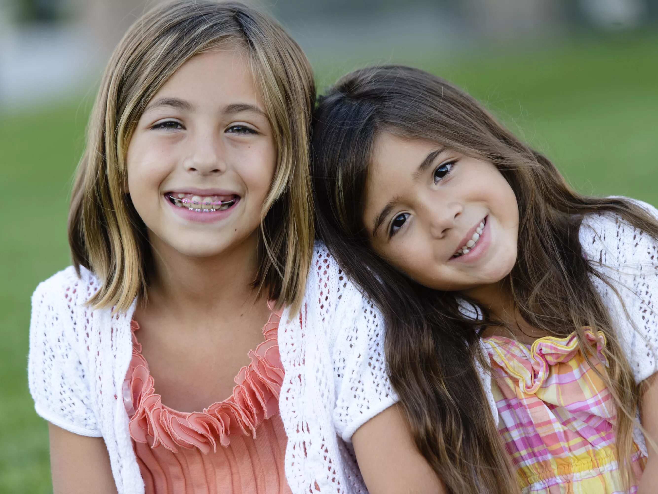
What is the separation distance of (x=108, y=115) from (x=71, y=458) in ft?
3.11

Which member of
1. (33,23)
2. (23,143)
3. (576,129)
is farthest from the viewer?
(33,23)

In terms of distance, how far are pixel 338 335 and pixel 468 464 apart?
46 centimetres

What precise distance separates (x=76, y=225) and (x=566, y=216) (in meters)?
1.42

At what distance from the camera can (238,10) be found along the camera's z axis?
2.26 meters

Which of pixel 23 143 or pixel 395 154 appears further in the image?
pixel 23 143

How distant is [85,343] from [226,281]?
0.42 m

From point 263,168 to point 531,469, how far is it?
1.07 m

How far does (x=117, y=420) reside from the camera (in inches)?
84.3

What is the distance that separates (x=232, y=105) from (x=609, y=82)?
11605 mm

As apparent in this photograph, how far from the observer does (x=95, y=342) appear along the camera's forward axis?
222cm

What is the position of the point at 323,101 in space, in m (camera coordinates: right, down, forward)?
(-0.02, -0.43, 2.37)

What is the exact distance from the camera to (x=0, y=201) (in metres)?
8.59

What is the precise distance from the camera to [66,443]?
7.34 feet

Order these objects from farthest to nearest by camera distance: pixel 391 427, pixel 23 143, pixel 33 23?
pixel 33 23 → pixel 23 143 → pixel 391 427

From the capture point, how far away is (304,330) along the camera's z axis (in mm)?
2138

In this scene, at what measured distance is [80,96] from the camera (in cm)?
1552

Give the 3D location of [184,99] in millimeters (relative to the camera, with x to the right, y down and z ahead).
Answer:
(-375, -381, 2098)

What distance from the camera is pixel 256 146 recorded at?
2134 mm

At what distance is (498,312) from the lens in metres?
2.27

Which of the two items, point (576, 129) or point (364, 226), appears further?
point (576, 129)

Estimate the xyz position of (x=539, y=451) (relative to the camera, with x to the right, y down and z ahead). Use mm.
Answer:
(555, 539, 2142)
